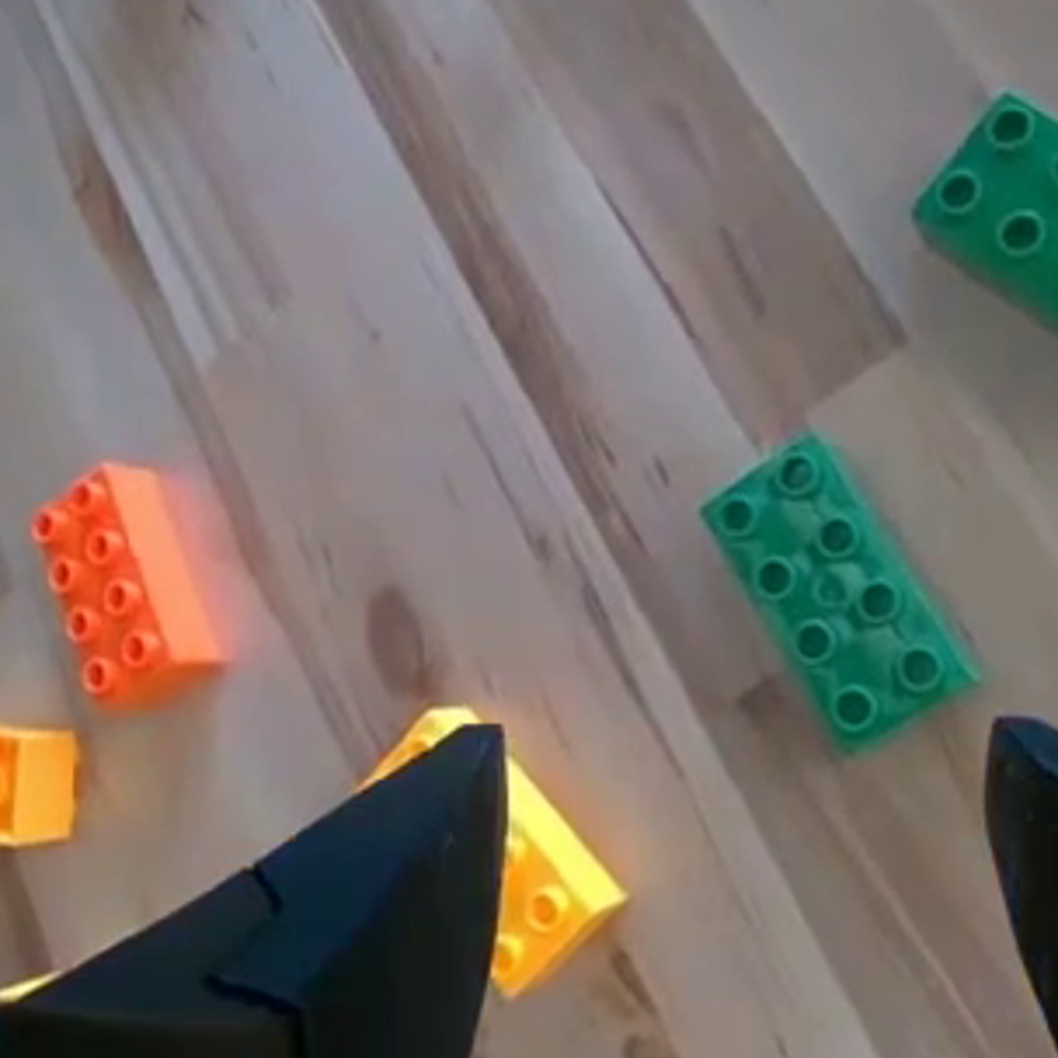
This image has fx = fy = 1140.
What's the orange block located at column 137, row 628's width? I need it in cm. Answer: 3.8 centimetres
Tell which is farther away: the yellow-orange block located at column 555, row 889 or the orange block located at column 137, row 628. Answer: the orange block
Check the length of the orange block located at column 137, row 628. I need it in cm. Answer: 6.7 centimetres
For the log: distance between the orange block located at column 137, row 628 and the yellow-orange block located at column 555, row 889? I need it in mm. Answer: 146 millimetres
